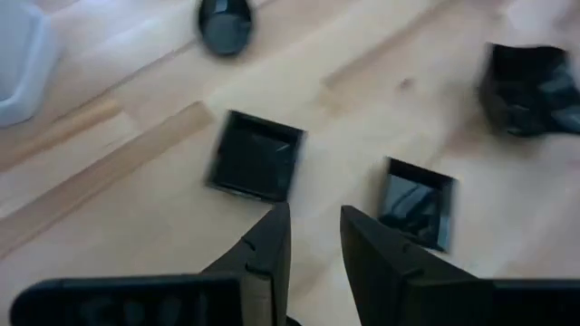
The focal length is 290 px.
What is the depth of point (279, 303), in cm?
7.3
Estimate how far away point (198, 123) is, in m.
0.235
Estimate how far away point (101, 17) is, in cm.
24.6
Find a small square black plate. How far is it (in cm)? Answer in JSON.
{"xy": [256, 154], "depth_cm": 22.6}
